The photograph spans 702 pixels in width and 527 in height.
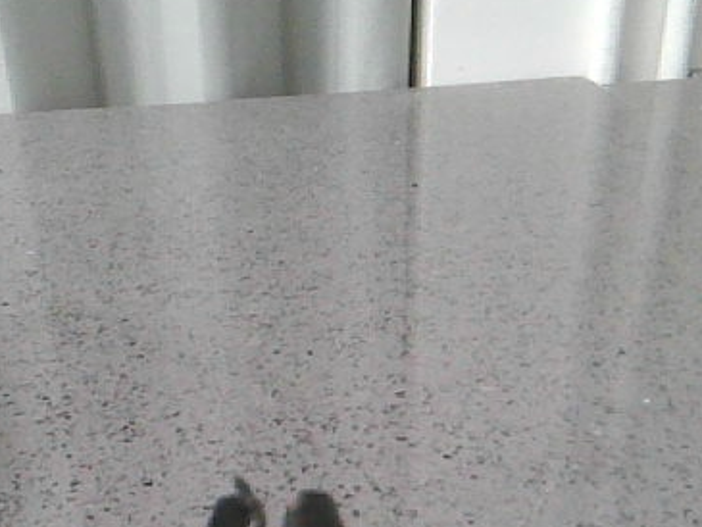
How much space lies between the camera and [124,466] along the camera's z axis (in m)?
0.260

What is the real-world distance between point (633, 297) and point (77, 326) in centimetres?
20.6

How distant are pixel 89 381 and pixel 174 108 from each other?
0.356 m

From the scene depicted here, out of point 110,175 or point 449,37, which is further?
point 449,37

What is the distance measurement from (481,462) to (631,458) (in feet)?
0.135

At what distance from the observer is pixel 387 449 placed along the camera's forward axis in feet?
0.886

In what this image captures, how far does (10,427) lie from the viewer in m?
0.278

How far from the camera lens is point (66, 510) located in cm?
24.2

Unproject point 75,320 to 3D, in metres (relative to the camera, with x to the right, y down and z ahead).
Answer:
(-0.103, 0.021, 0.344)

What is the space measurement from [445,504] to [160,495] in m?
0.076

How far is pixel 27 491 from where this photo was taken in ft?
0.818

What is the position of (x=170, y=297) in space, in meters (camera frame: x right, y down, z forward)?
(-0.070, 0.013, 0.361)

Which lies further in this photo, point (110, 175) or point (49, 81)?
point (49, 81)

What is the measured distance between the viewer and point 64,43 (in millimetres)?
629

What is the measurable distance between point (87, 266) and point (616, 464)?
22.7 cm

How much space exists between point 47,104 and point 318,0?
0.196m

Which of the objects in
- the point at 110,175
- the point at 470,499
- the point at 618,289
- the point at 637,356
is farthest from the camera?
the point at 110,175

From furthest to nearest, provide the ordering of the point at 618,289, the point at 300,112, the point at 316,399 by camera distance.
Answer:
the point at 300,112
the point at 618,289
the point at 316,399

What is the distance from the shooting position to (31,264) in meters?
0.391

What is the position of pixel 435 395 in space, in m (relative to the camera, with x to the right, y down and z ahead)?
(0.026, 0.041, 0.298)

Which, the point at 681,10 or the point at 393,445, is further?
the point at 681,10

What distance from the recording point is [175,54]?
2.078 feet

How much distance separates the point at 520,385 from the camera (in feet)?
0.994
